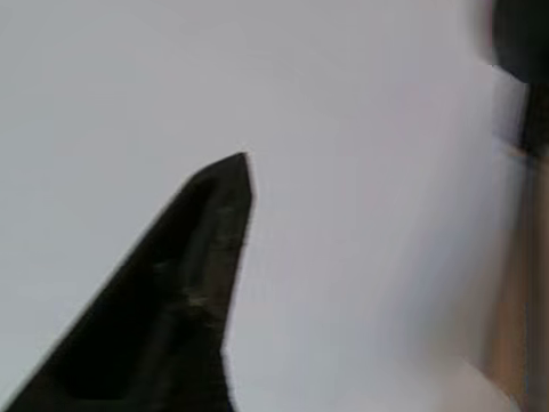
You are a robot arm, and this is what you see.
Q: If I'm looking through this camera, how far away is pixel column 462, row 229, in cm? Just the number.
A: 52.3
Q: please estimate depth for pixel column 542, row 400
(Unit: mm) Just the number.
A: 469
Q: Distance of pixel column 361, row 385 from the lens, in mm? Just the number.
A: 485
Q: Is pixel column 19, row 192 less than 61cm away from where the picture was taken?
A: Yep
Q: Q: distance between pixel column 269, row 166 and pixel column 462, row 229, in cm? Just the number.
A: 15.3
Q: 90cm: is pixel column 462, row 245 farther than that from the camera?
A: Nope
